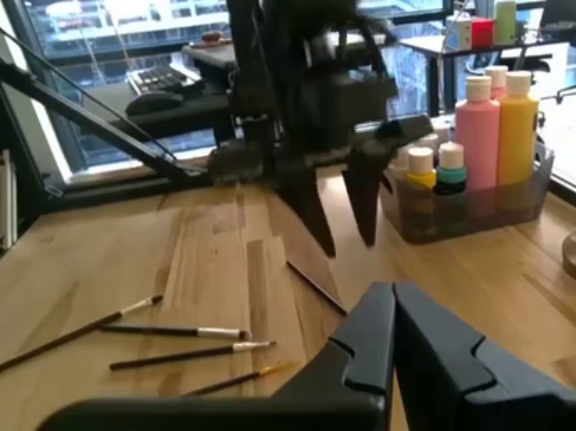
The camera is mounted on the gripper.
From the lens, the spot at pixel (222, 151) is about 13in away.
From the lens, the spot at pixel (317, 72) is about 13in away.
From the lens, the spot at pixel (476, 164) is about 19in away.
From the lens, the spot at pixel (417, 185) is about 19in away.
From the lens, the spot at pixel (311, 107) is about 13in away.
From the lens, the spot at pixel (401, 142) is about 14in away.
